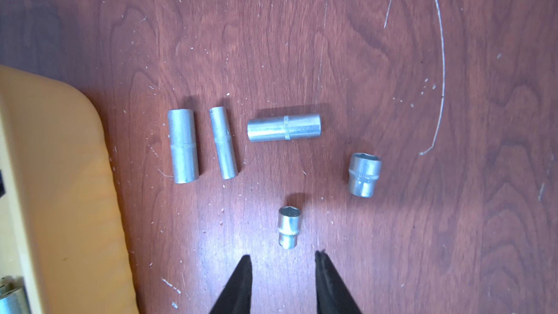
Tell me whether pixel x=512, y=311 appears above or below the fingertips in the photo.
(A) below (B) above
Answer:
A
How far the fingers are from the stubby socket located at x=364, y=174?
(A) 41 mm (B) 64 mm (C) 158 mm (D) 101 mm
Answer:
B
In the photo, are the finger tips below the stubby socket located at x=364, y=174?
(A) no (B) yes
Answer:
B
